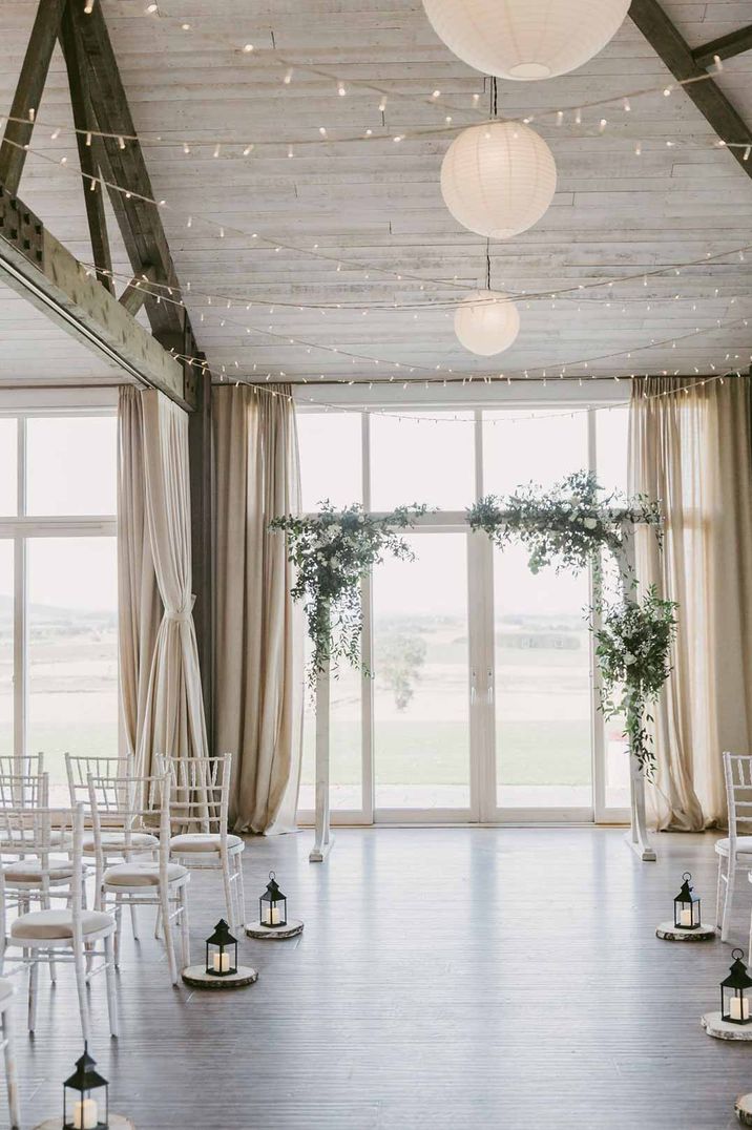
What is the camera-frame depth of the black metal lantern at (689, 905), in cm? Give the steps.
Edges: (686, 872), (687, 930)
Physical size parallel to the image plane ~ 29.7 cm
Size in pixels = sqrt((687 - 686)**2 + (930 - 872)**2) = 58 px
Focal length ~ 1150 px
Distance = focal length * physical size / size in pixels = 1150 * 29.7 / 58 = 588.9 cm
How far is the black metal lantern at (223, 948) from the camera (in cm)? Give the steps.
Edges: (221, 918), (221, 978)
Physical size parallel to the image plane ~ 27.2 cm
Size in pixels = 978 - 918 = 60 px
Distance = focal length * physical size / size in pixels = 1150 * 27.2 / 60 = 521.3 cm
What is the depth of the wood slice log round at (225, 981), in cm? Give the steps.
Edges: (181, 977), (257, 979)
Physical size parallel to the image plane ~ 34.5 cm
Size in pixels = sqrt((257 - 181)**2 + (979 - 977)**2) = 76 px
Distance = focal length * physical size / size in pixels = 1150 * 34.5 / 76 = 522.0 cm
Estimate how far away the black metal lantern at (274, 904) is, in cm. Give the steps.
Edges: (272, 873), (271, 928)
Physical size parallel to the image plane ~ 29.1 cm
Size in pixels = sqrt((272 - 271)**2 + (928 - 873)**2) = 55 px
Distance = focal length * physical size / size in pixels = 1150 * 29.1 / 55 = 608.5 cm
